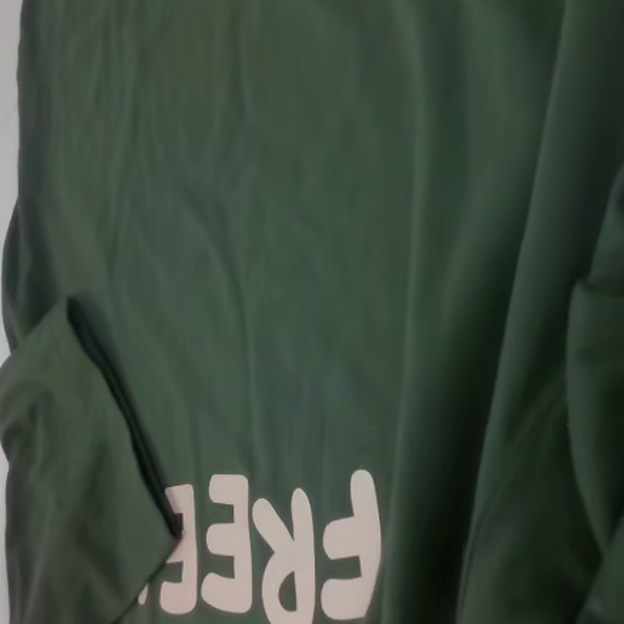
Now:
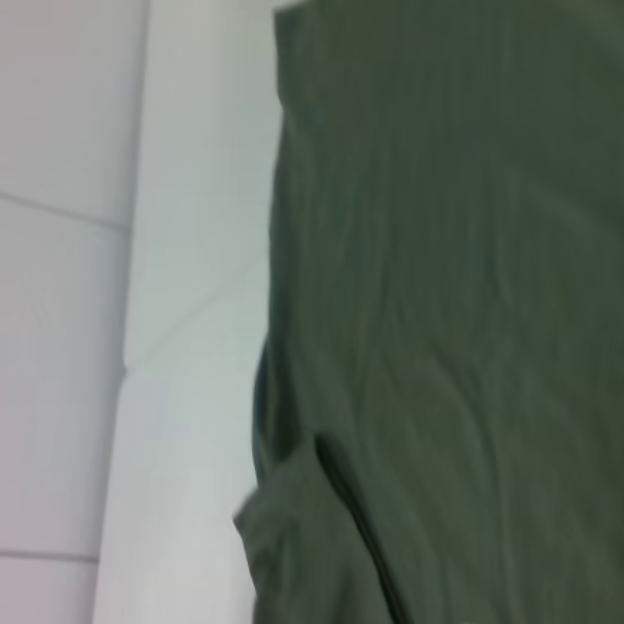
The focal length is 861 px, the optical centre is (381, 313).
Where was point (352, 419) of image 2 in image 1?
[105, 276]
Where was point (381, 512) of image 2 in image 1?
[133, 370]
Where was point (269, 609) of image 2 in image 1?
[23, 485]
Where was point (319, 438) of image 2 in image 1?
[72, 300]
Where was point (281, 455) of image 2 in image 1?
[31, 323]
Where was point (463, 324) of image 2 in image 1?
[210, 156]
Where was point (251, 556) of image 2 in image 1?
[2, 430]
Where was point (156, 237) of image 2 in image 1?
out of view
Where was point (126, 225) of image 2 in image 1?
out of view
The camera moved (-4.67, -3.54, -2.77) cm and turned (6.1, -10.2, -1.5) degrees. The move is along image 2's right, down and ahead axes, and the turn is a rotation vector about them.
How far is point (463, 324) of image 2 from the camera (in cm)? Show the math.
In image 1: (210, 156)
Lens distortion: small
With the camera's turn undone = (210, 156) rotated by (-6.1, 10.2, 1.5) degrees = (370, 249)
Shift in x = 370 − 463 = -93 px
Pixels from centre = 370 − 381 = -11 px
Depth = (focal length × move right − pixels from centre × move ahead) ÷ shift = (861 × (-4.67) − (-11) × (-2.77)) ÷ (-93) = (-4020.87 − 30.47) ÷ (-93) = -4051.34 ÷ (-93) = 43.6 cm
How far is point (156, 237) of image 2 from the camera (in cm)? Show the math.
In image 1: out of view, so can't triangulate
Depth ≈ 96.7 cm
